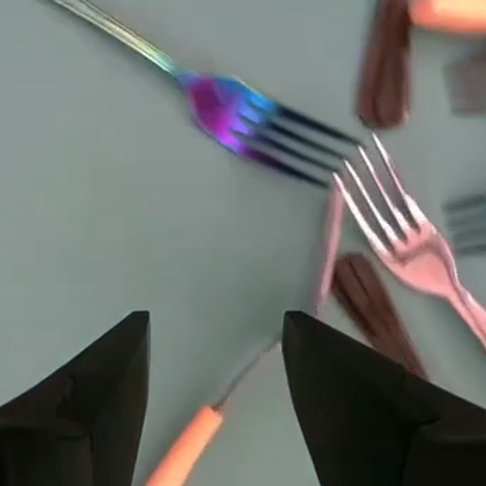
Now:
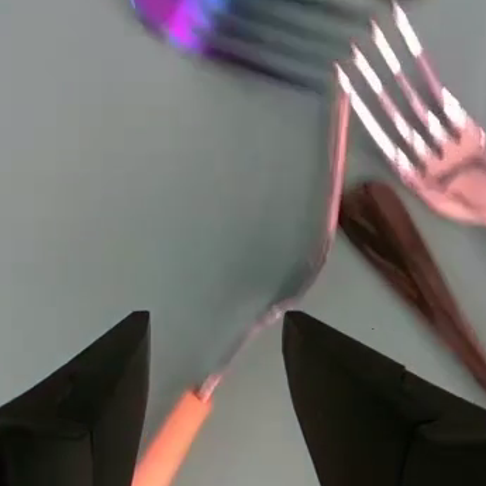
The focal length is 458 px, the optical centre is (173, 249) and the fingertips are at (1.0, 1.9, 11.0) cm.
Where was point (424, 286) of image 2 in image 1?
[391, 340]
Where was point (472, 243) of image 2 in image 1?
[427, 308]
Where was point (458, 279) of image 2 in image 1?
[416, 335]
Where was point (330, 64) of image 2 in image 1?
[329, 168]
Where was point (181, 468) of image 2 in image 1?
[192, 470]
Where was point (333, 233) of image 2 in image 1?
[325, 290]
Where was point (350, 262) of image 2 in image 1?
[335, 315]
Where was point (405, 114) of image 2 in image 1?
[380, 209]
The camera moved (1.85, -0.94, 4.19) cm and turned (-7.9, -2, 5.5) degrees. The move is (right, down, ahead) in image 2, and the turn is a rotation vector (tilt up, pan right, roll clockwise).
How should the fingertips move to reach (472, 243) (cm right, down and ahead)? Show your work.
Same point in image 1: (427, 308)
Lens distortion: small, but the parallax is too slight for a reliable depth
Depth by eye ≈ 13.3 cm
Right of the camera = (x - centre x) · depth / focal length = (472 - 173) · 13.3 / 458 = 8.7 cm
Down from the camera = (y - centre y) · depth / focal length = (243 - 249) · 13.3 / 458 = -0.2 cm
From the fingertips = (right, down, depth) - fingertips = (8.7, -0.2, 13.3) - (1.0, 1.9, 11.0) = (7.7, -2.1, 2.3) cm
Between the fingers? no
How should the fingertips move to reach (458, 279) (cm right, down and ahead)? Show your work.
Same point in image 1: (416, 335)
Lens distortion: small
With the camera's turn undone = (416, 335) rotated by (7.9, 2, -5.5) degrees = (438, 248)
Parallax in y = 248 - 279 = -31 px
Pixels from centre = 248 - 249 = -1 px
Depth = (focal length · move down - pixels from centre · move ahead) / parallax = (458 · (-0.94) - (-1) · 4.19) / (-31) = (-430.52 - (-4.19)) / (-31) = -426.33 / (-31) = 13.8 cm
Right of the camera = (x - centre x) · depth / focal length = (458 - 173) · 13.8 / 458 = 8.6 cm
Down from the camera = (y - centre y) · depth / focal length = (279 - 249) · 13.8 / 458 = 0.9 cm
From the fingertips = (right, down, depth) - fingertips = (8.6, 0.9, 13.8) - (1.0, 1.9, 11.0) = (7.6, -1.0, 2.8) cm
Between the fingers? no
